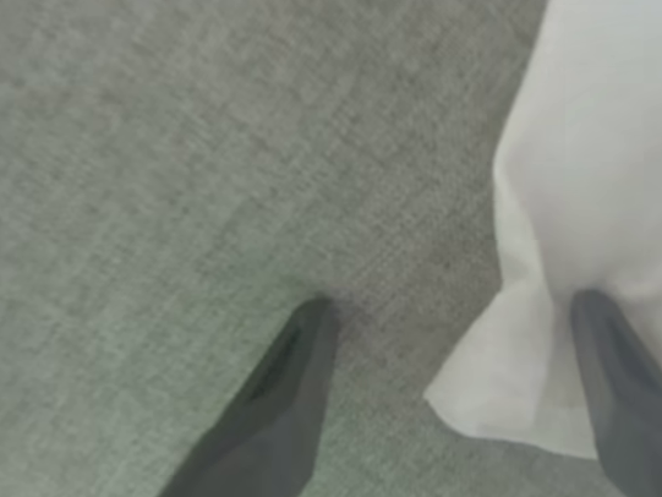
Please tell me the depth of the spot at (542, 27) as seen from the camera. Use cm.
Around 7.2cm

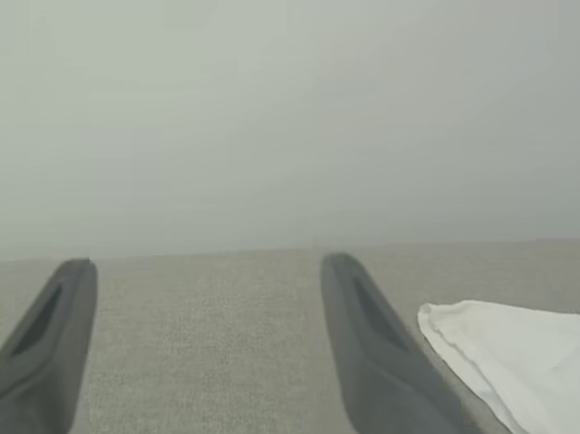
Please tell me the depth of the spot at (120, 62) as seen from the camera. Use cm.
Around 59.2cm

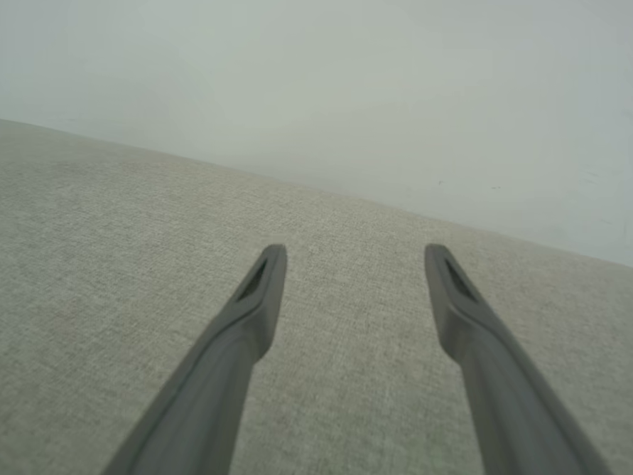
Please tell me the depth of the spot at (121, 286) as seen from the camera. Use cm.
Around 17.7cm

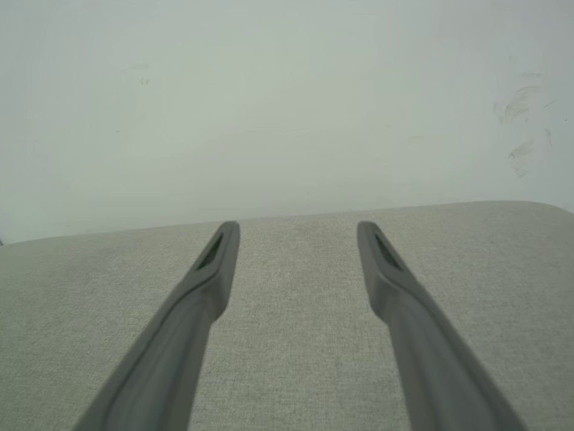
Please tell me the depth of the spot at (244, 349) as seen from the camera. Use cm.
Around 25.5cm

